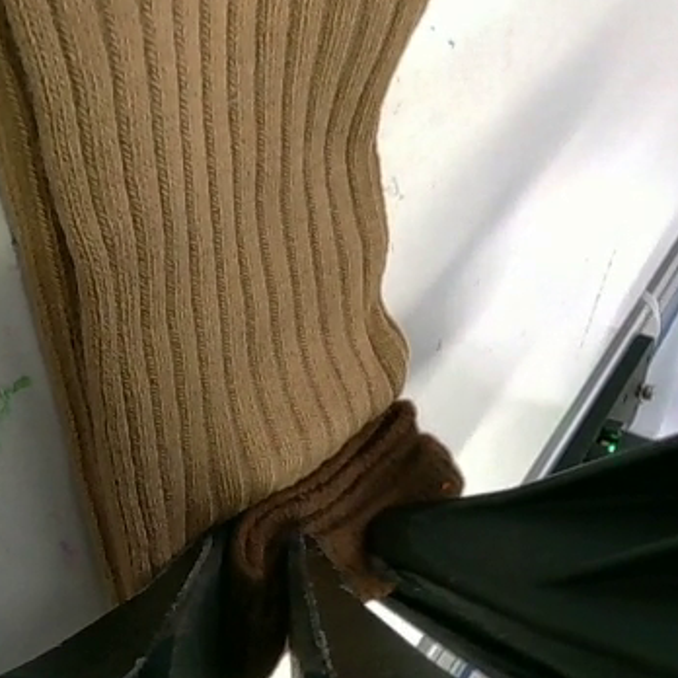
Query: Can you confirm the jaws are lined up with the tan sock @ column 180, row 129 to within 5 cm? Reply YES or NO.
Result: NO.
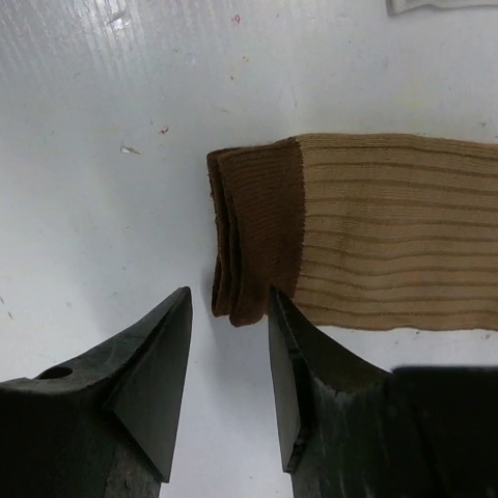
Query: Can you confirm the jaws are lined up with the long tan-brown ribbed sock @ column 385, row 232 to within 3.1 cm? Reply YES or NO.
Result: NO.
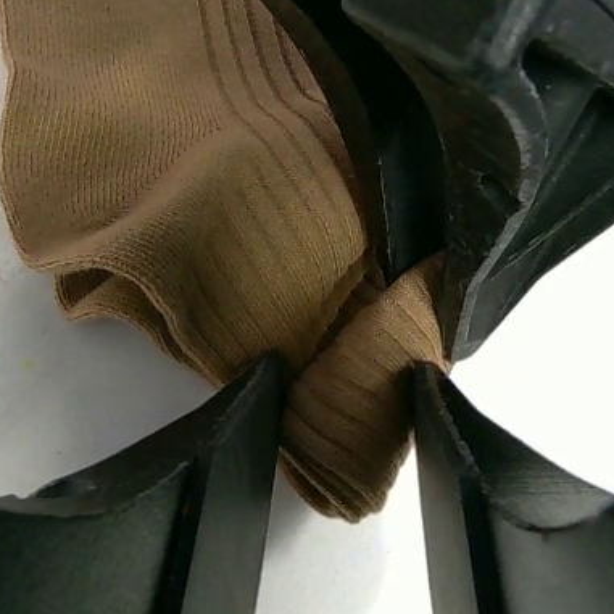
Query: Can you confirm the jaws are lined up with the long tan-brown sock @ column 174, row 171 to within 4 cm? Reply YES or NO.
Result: NO.
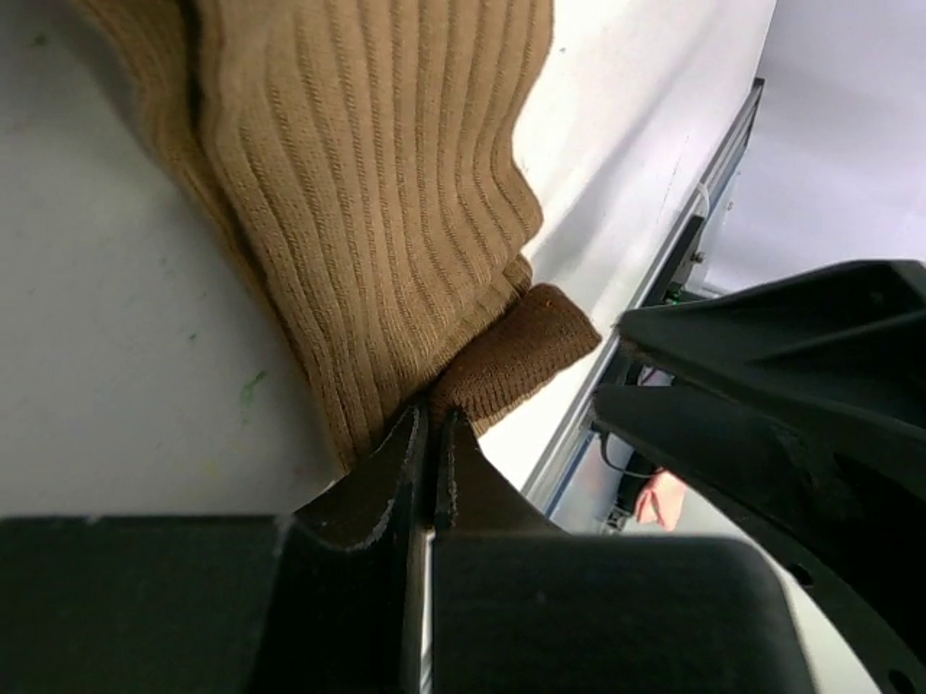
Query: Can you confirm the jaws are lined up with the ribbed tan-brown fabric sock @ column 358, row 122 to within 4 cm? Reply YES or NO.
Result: NO.
